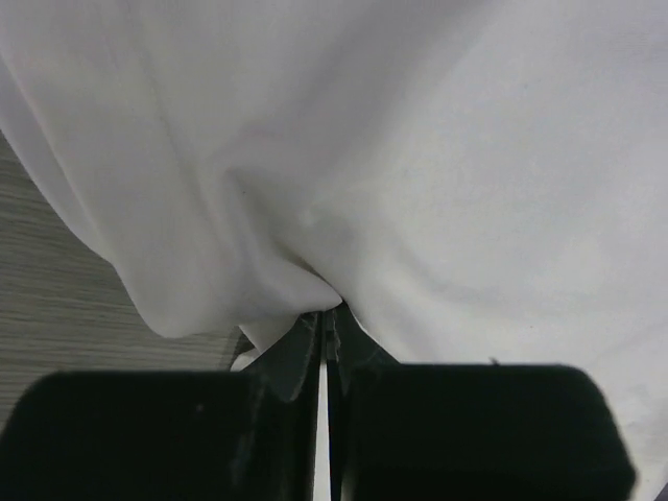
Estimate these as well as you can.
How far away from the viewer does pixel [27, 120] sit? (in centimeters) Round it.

roughly 9 cm

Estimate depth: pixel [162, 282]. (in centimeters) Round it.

roughly 13 cm

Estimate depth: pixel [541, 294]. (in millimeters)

roughly 180 mm

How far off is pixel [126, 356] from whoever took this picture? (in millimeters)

roughly 141 mm

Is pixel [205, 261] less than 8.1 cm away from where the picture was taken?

no

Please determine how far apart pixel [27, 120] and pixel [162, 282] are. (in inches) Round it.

roughly 2 in

